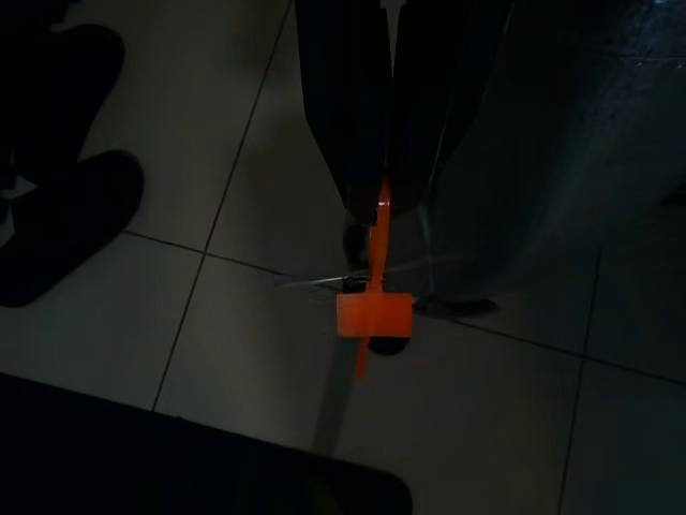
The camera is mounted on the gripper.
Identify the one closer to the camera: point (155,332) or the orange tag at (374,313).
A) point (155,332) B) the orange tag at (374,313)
B)
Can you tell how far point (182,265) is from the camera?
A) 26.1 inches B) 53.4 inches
A)
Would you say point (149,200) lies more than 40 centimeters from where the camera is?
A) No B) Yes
B)
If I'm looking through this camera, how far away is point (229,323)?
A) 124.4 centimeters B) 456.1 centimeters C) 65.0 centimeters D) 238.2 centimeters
C)
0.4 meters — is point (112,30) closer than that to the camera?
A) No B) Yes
A)
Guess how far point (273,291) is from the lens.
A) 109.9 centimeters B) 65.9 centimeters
B)
